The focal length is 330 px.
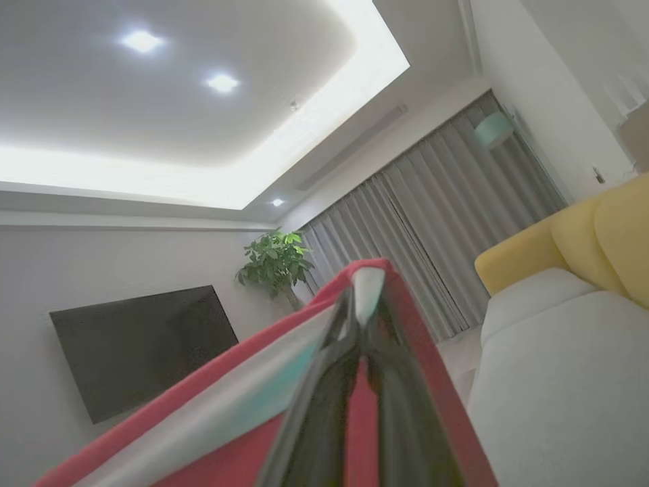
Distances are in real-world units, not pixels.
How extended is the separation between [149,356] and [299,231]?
2.43m

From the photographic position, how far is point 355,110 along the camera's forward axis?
10.619 ft

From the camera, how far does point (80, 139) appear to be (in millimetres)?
2502

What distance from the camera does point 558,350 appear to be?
828 mm

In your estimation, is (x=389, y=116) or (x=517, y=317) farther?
(x=389, y=116)

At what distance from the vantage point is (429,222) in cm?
365.2

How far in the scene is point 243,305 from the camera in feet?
11.09

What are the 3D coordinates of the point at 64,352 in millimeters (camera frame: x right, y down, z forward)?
(-1554, 652, 2074)

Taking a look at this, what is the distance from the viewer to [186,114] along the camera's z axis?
268.9cm

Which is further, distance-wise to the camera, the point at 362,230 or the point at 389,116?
the point at 362,230

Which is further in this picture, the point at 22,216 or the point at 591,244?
the point at 22,216

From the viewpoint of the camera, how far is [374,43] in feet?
8.83

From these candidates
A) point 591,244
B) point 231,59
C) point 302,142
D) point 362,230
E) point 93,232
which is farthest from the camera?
point 362,230

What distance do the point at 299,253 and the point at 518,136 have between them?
257.7cm

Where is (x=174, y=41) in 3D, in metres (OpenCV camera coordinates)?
(-0.890, -1.201, 2.155)

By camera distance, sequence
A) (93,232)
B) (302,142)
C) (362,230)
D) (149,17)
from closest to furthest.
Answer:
1. (149,17)
2. (93,232)
3. (302,142)
4. (362,230)

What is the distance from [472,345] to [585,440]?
243.4cm

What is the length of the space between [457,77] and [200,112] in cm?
258.1

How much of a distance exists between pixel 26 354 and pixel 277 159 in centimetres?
245.0

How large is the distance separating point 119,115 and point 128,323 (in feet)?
4.71

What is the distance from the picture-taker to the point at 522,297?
1.68 metres

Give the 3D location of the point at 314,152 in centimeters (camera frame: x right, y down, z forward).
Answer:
(-9.5, -95.9, 365.7)

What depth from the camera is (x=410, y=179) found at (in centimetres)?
378.2
